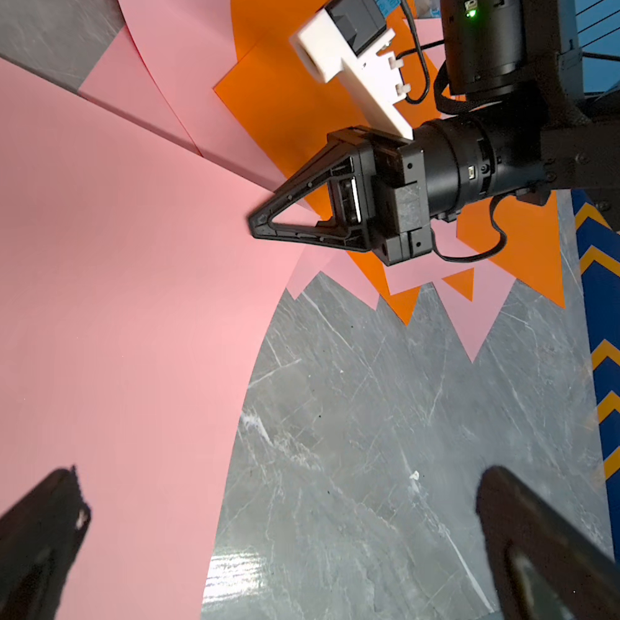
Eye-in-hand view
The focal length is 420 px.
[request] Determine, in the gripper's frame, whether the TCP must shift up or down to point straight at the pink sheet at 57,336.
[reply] Down.
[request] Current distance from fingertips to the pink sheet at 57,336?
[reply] 0.188 m.
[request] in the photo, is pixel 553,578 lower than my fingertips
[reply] Yes.
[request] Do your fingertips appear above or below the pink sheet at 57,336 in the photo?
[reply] Below.
